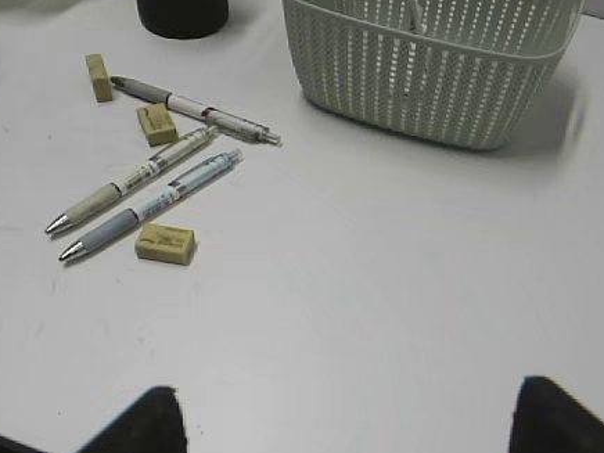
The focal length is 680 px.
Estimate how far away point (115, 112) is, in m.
0.515
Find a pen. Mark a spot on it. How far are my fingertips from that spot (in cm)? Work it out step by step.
Where the fingertips would meet: pixel (352, 434), depth ≈ 12.1 cm
Pen: pixel (121, 225), depth ≈ 43.7 cm
Ahead = object depth - fingertip depth = 43.7 - 12.1 = 31.6 cm
Right of the fingertips ≈ -15.1 cm
Down from the fingertips ≈ -6.8 cm
Distance = √(ahead² + right² + down²) = √(31.6² + (-15.1)² + (-6.8)²) = 35.7 cm
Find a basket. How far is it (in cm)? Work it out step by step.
Pixel: (437, 63)
Opposite edges: (295, 67), (554, 67)
Size in the image = 554 - 295 = 259 px
Actual size ≈ 18.6 cm
Distance = focal length × actual size / size in the image = 680 × 18.6 / 259 = 48.8 cm
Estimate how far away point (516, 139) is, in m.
0.529
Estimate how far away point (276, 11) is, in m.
0.618
